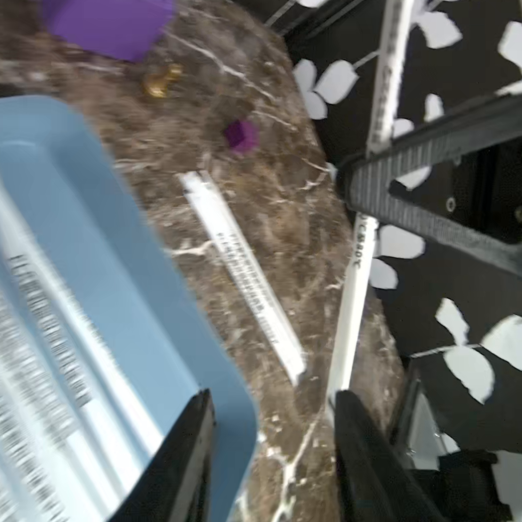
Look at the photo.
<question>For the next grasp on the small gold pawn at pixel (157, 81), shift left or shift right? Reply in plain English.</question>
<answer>The small gold pawn at pixel (157, 81)? left.</answer>
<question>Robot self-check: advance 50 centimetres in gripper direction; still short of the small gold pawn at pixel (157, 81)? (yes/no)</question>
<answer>no</answer>
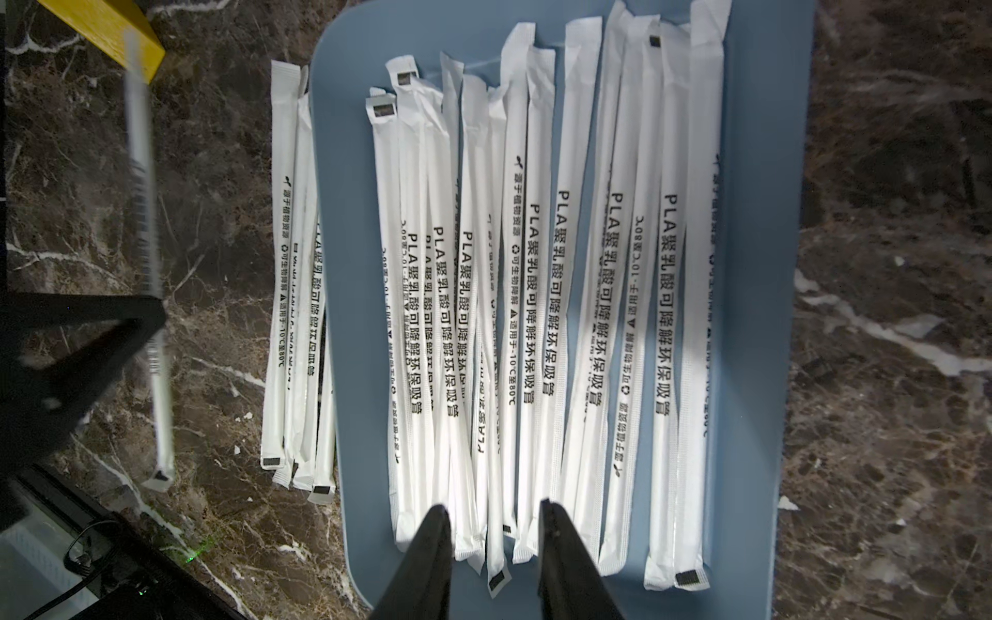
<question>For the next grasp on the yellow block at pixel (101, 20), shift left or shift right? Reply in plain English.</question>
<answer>The yellow block at pixel (101, 20)? left.</answer>
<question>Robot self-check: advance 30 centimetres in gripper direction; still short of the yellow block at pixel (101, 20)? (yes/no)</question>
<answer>no</answer>
